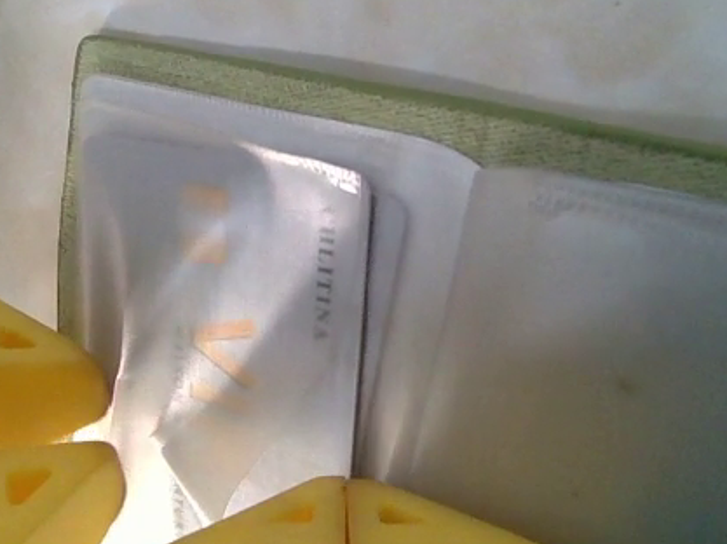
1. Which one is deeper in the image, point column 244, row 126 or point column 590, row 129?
Point column 244, row 126
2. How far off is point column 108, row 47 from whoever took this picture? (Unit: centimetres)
11.0 cm
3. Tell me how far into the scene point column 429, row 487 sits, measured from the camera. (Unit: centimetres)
9.0 cm
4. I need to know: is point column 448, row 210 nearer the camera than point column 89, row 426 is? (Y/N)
Y
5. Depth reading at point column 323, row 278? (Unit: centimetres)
9.1 cm
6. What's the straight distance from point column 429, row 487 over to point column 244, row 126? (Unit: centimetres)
5.5 cm
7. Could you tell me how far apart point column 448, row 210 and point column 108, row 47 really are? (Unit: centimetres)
6.6 cm
